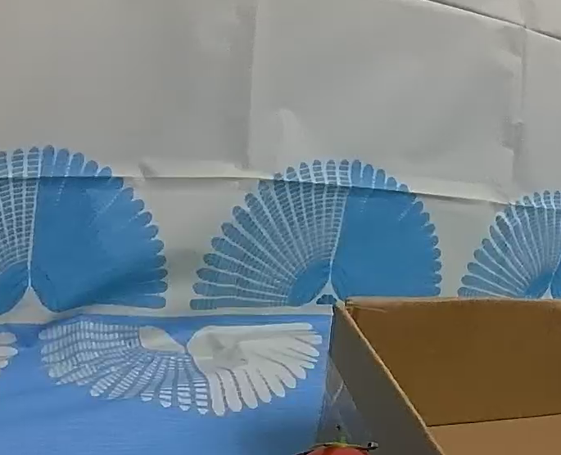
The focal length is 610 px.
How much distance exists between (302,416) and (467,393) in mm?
134

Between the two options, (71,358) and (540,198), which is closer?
(71,358)

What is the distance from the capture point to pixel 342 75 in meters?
0.616

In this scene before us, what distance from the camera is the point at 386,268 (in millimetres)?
652

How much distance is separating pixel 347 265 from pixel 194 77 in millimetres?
249

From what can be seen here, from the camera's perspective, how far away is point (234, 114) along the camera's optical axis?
0.587m

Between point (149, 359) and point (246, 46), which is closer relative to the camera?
point (149, 359)

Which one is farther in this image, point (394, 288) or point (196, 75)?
point (394, 288)

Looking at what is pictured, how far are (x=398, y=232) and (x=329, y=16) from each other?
242 millimetres

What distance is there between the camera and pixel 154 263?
57.3cm

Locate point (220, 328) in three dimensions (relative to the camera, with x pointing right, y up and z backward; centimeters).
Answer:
(-5.9, -9.8, -59.3)

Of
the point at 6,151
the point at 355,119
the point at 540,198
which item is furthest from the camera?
the point at 540,198

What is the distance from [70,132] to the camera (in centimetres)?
54.3

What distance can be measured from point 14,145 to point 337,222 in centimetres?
32.9

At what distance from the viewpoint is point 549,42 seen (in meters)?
0.690

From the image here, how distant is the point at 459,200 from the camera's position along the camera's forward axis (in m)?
0.671

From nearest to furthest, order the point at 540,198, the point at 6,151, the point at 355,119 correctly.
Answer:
the point at 6,151 → the point at 355,119 → the point at 540,198

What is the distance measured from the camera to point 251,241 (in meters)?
0.599

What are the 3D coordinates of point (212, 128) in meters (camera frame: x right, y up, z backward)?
(-0.066, 0.096, -0.582)

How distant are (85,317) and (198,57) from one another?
0.270m

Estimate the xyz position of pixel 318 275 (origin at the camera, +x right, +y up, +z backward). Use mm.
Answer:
(39, -49, -630)

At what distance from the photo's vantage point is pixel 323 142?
61.6cm

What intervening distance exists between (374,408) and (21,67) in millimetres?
440
